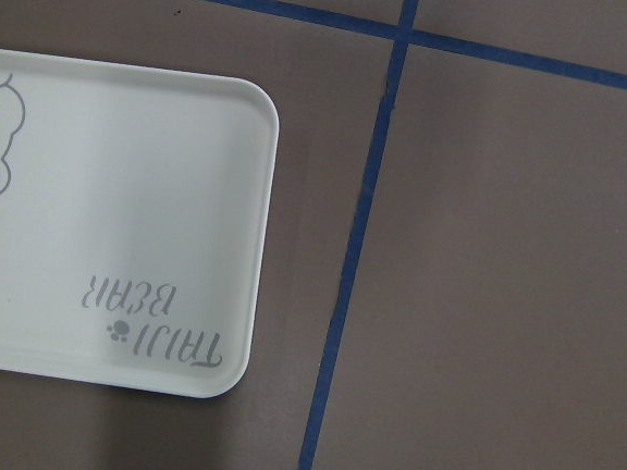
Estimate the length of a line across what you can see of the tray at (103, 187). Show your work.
Physical size ≈ 22.5 cm
Opposite edges: (71, 379), (109, 65)
Size in the image = √((109 - 71)² + (379 - 65)²) = 316 px
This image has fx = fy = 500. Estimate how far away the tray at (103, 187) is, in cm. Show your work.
Depth = focal length · physical size / size in the image = 500 · 22.5 / 316 = 35.6 cm
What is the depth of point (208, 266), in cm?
36.0
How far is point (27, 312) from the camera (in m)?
0.363
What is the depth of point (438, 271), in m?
0.357
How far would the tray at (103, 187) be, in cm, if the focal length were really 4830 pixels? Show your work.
Depth = focal length · physical size / size in the image = 4830 · 22.5 / 316 = 343.9 cm
